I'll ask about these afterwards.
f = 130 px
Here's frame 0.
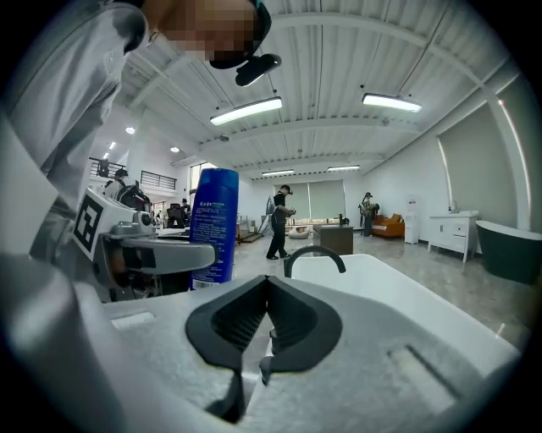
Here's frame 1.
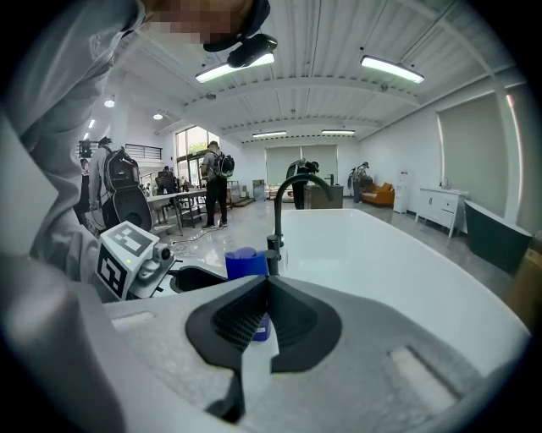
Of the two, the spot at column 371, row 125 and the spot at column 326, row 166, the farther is the spot at column 326, row 166.
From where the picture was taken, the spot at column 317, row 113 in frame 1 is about 3.07 m away.
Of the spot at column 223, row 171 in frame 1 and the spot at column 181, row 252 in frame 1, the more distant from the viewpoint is the spot at column 223, row 171 in frame 1.
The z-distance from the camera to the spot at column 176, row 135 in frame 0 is 2.14 m.
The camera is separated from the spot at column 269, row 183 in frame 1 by 5.45 m.
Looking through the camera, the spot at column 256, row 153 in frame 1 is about 5.09 m away.
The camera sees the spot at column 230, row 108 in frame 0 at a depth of 1.85 m.
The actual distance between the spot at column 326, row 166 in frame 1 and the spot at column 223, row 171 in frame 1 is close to 4.44 m.
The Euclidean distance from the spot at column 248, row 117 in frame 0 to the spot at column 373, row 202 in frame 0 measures 5.45 m.
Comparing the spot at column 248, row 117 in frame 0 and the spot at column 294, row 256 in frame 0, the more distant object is the spot at column 248, row 117 in frame 0.
